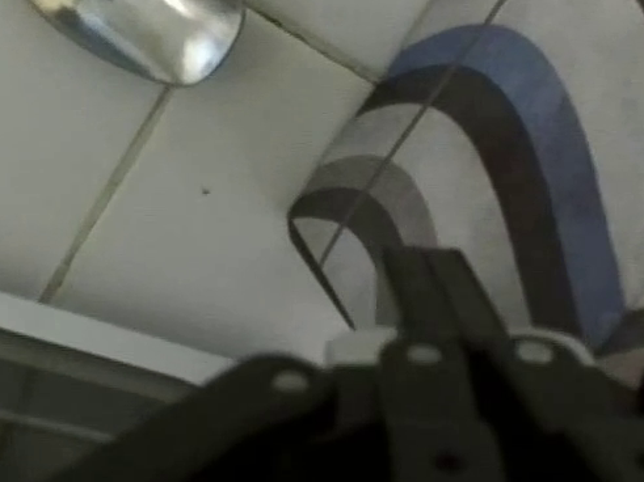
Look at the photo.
Seen from the camera, the spot at pixel (205, 282) lies further off than the spot at pixel (8, 16) by about 4.9 cm.
Seen from the camera, the spot at pixel (121, 283) lies further off than the spot at pixel (122, 459) by about 17.6 cm.
Seen from the camera, the spot at pixel (152, 380) lies further off than the spot at pixel (342, 372) by about 11.3 cm.
Seen from the camera, the spot at pixel (563, 227) lies at a depth of 18.5 cm.
The straight-line distance between the spot at pixel (8, 16) and the spot at pixel (563, 227) is 14.7 cm.
